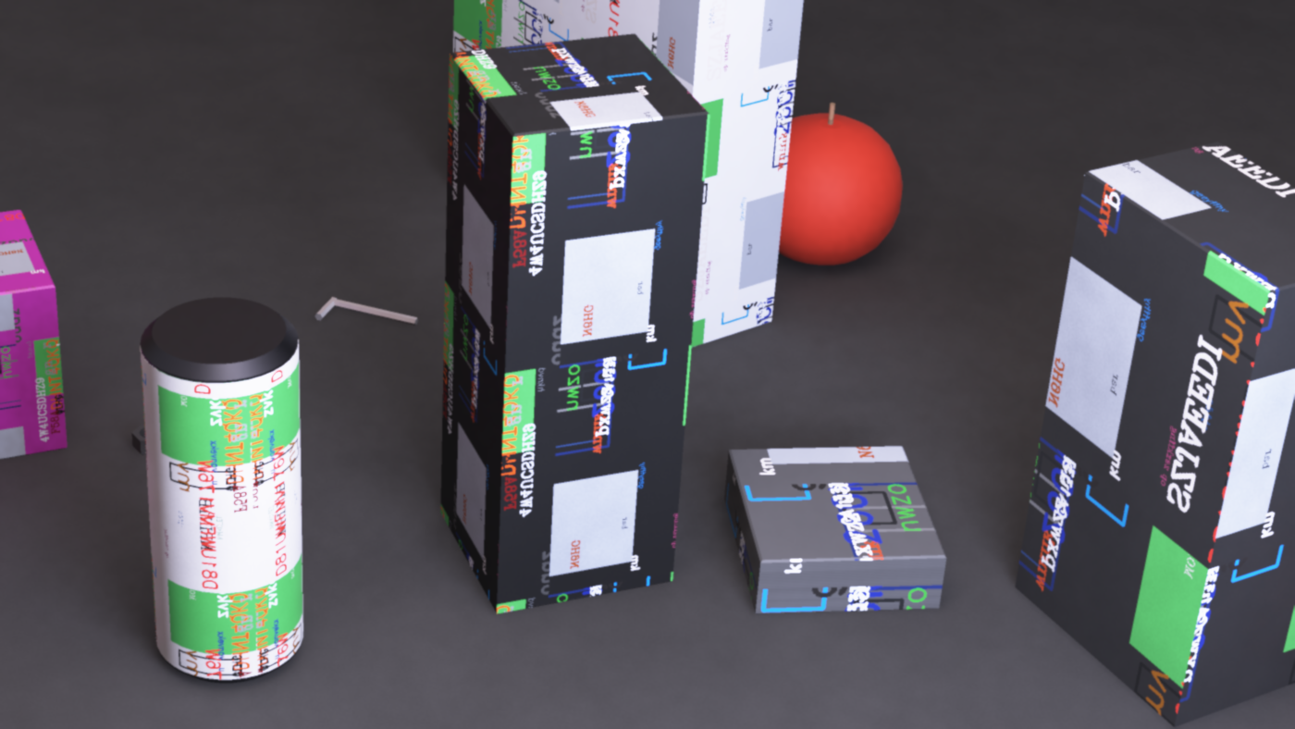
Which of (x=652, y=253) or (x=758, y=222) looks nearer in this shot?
(x=652, y=253)

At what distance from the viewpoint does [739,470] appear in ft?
3.190

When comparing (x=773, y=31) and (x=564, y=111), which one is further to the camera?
(x=773, y=31)

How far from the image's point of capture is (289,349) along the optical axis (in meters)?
0.827

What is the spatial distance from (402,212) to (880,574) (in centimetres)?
37.2

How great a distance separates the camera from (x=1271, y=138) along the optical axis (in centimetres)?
133.2

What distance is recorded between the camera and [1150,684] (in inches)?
35.25

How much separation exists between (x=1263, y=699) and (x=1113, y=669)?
0.183 feet

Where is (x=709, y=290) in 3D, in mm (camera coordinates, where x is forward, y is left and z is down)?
(1091, -27, -33)

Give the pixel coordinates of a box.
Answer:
(832, 530)

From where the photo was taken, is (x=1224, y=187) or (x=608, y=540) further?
(x=608, y=540)

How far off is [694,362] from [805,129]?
13.4 centimetres

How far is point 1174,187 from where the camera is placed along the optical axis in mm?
857

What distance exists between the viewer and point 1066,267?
3.901ft

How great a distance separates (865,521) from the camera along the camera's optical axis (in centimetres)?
94.7

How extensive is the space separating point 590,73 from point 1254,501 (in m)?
0.276

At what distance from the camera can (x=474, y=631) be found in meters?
0.914

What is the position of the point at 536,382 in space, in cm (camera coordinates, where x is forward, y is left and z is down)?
(87.5, 4.0, 0.6)
